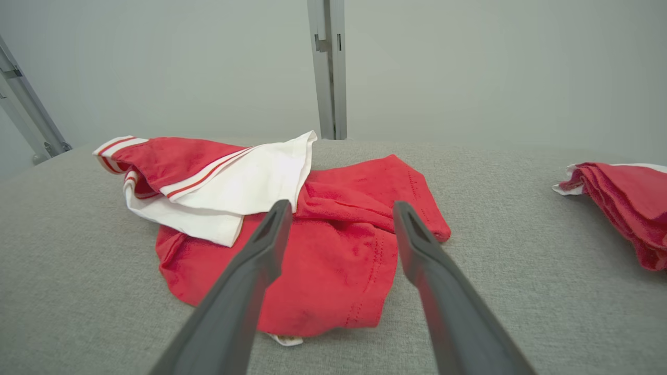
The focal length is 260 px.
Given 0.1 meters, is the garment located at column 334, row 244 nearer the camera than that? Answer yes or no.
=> no
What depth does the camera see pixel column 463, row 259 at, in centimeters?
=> 20.9 centimeters
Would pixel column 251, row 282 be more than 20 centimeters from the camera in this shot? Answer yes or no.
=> no
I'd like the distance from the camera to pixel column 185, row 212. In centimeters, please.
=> 23.8 centimeters
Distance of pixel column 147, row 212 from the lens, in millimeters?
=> 229 millimeters
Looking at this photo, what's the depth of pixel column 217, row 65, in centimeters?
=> 68.1 centimeters
